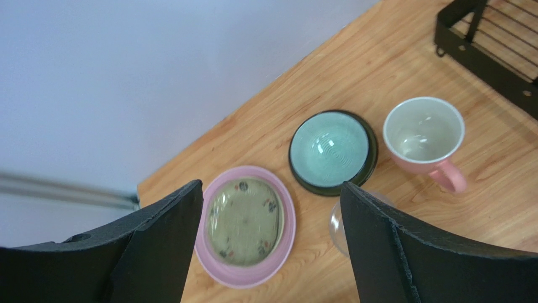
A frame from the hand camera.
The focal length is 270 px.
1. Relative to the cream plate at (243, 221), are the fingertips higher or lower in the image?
In the image, the fingertips appear higher than the cream plate at (243, 221).
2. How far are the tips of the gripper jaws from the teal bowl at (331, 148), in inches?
The teal bowl at (331, 148) is located 11.9 inches from the end effector's fingertips.
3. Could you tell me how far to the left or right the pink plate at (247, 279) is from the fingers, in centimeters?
Measured sideways from the fingers, the position of the pink plate at (247, 279) is 3.9 centimeters to the left.
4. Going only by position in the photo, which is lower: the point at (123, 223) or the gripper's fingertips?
The point at (123, 223) is lower in the photo.
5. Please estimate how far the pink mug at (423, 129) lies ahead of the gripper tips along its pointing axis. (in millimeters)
The approach-axis offset between the TCP and the pink mug at (423, 129) is 171 millimeters.
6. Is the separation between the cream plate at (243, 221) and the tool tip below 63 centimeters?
yes
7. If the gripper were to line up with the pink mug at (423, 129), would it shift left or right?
To center on the pink mug at (423, 129), the arm must translate right.
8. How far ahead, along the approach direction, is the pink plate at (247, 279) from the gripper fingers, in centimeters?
Along where the gripper points, the separation between its tips and the pink plate at (247, 279) is 4.2 centimeters.
